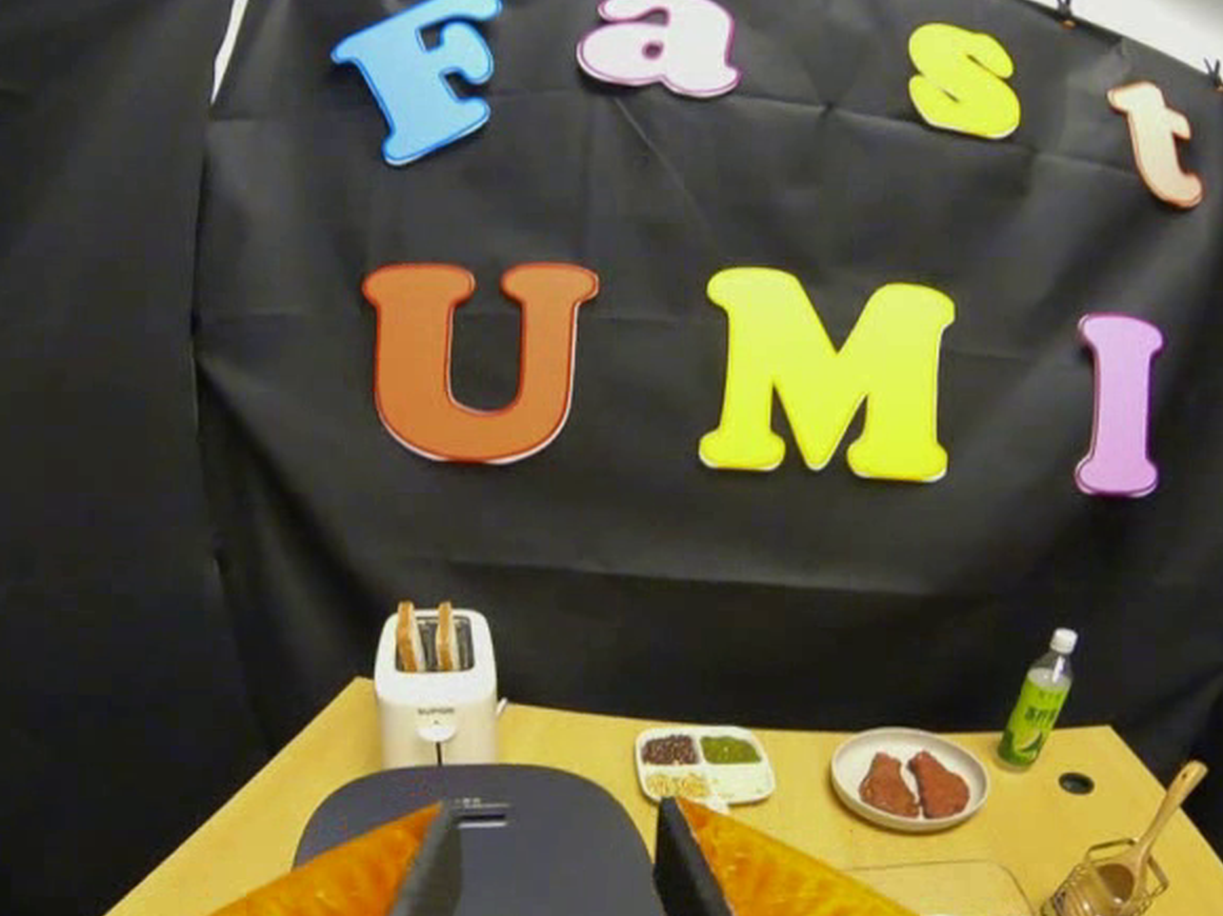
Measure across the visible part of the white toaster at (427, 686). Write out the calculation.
Physical span ≈ 11.0 cm
Opposite edges: (375, 689), (497, 684)
Span in the image = √((497 − 375)² + (689 − 684)²) = 122 px
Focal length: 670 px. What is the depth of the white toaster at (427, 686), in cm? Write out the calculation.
Distance from the camera = focal length × physical span ÷ span in the image = 670 × 11.0 ÷ 122 = 60.4 cm
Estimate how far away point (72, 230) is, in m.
0.57
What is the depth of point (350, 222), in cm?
81.0
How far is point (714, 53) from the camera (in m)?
0.71
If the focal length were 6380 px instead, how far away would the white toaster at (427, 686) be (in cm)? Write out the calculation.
Distance from the camera = focal length × physical span ÷ span in the image = 6380 × 11.0 ÷ 122 = 575.2 cm
